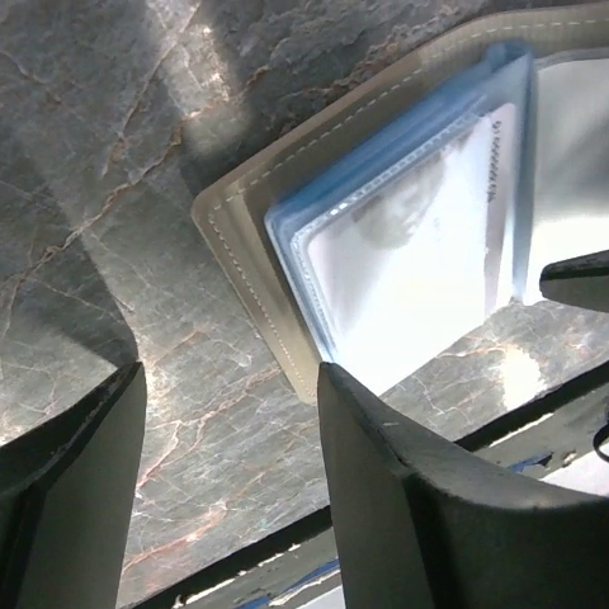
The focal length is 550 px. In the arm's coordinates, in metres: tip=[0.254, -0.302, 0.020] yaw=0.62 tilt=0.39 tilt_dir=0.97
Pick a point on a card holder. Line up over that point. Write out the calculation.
Card holder: at (373, 102)
Where the gripper would land: (215, 342)
Gap right in the picture ~ 0.035 m
Gap up in the picture ~ 0.067 m
Picture right, in the arm's axes = (cos(yaw), sin(yaw)) = (cos(0.62), sin(0.62)) = (0.814, 0.581)
Picture up, in the arm's axes = (-sin(yaw), cos(yaw)) = (-0.581, 0.814)
Move = gap right * picture right + gap up * picture up = 0.035 * (0.814, 0.581) + 0.067 * (-0.581, 0.814) = (-0.010, 0.075) m
New position = tip + move = (0.254, -0.302) + (-0.010, 0.075) = (0.244, -0.227) m
Length of the move = sqrt((-0.010)**2 + 0.075**2) = 0.076 m
Lined up already (within 0.02 m)? 0.076 >= 0.02, so no
